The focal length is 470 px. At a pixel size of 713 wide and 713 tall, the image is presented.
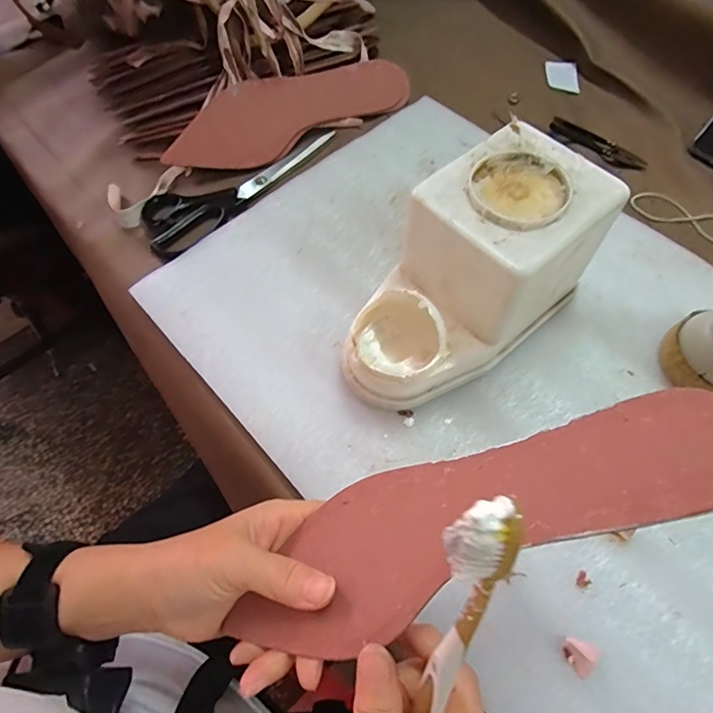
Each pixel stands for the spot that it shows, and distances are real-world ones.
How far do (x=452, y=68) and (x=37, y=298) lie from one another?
1111 millimetres

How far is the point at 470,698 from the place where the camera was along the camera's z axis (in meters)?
0.198

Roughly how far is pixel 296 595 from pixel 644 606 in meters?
0.221

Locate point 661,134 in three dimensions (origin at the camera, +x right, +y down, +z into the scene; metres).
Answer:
(0.315, -0.229, 0.481)

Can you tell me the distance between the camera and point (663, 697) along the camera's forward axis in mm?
268

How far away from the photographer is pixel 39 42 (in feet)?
1.879

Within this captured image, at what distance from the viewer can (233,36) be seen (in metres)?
0.448

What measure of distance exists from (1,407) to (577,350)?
1.240m

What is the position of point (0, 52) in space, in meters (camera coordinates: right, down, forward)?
(-0.437, -0.373, 0.571)

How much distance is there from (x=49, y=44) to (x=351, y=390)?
23.32 inches

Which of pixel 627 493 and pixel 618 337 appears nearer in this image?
pixel 627 493

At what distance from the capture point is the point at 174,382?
0.375m

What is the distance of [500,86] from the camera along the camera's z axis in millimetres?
524

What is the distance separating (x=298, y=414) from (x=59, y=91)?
19.23 inches

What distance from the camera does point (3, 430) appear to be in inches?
42.19

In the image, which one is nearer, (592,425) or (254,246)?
(592,425)

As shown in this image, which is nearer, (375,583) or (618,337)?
(375,583)

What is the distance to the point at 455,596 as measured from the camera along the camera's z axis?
296 mm

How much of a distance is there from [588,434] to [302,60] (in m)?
0.486

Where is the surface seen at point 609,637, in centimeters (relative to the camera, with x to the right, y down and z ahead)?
(15.3, 17.0, 28.2)

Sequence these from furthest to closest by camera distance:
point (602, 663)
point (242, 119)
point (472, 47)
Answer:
point (472, 47), point (242, 119), point (602, 663)

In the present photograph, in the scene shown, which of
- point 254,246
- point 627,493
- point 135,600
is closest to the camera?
point 627,493

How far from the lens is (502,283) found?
11.00 inches
